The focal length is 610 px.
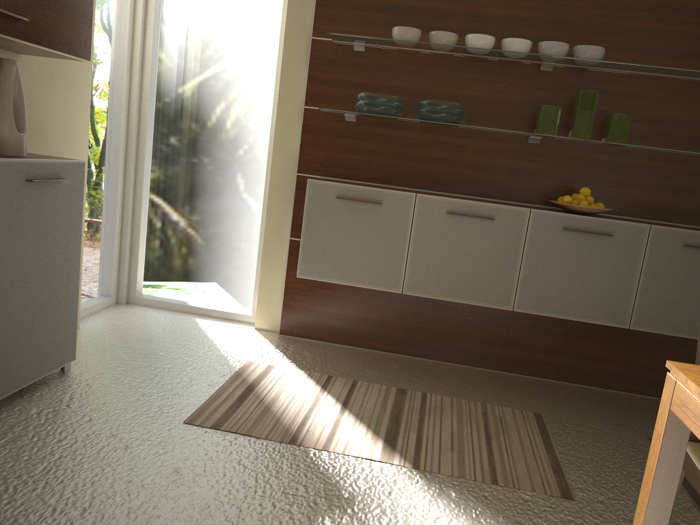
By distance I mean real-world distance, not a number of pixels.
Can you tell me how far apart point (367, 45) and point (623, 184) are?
1.68 m

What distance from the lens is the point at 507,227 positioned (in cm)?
328

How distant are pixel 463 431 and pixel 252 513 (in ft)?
3.89

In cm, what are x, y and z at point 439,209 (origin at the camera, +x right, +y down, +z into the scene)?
(49, -29, 331)

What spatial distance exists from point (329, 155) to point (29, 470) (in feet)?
7.67

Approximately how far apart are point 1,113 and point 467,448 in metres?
2.39

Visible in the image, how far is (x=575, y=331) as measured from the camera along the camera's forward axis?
3646 millimetres

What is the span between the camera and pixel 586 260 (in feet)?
10.6

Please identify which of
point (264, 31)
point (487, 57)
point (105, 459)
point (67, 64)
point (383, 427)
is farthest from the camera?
point (264, 31)

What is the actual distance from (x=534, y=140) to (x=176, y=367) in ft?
7.72

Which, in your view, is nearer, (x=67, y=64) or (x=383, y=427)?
(x=383, y=427)

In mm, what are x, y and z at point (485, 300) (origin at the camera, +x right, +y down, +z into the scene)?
(747, 210, 3354)

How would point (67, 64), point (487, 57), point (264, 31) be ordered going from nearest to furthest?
point (67, 64)
point (487, 57)
point (264, 31)

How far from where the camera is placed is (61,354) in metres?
2.83

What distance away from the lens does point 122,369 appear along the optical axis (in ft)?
10.00

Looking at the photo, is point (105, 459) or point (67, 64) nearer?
point (105, 459)

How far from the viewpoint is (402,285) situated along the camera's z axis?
11.2ft

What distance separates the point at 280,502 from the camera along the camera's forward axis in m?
2.08

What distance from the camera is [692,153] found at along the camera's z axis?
3.16 meters

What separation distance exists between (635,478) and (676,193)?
170 cm

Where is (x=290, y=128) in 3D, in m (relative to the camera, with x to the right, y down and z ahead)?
(-0.37, -0.83, 3.75)

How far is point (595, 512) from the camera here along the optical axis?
227 centimetres

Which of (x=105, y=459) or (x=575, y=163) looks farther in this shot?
(x=575, y=163)
